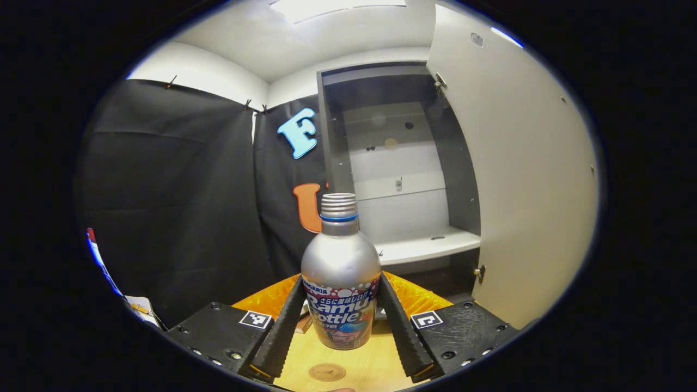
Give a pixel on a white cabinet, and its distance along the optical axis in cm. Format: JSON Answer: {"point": [403, 179], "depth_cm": 59.9}
